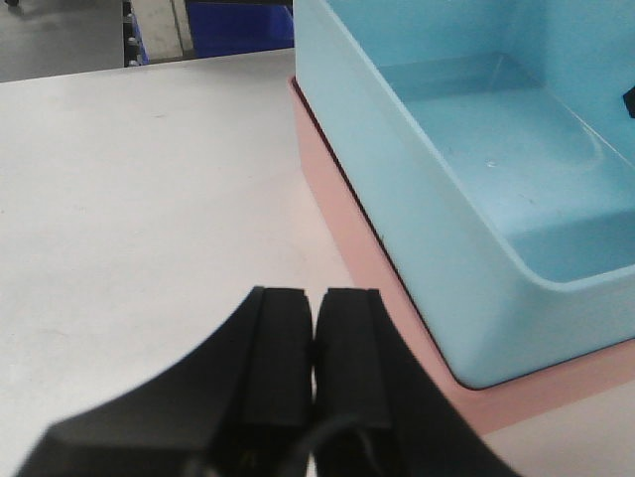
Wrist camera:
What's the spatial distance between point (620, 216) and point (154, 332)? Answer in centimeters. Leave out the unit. 34.9
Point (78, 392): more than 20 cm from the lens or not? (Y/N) Y
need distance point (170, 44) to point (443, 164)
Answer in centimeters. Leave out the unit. 48.5
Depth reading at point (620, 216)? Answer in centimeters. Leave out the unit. 35.6
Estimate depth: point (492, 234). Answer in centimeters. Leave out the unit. 16.8
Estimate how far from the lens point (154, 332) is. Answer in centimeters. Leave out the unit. 35.9
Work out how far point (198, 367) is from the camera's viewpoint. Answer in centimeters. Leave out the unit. 7.6
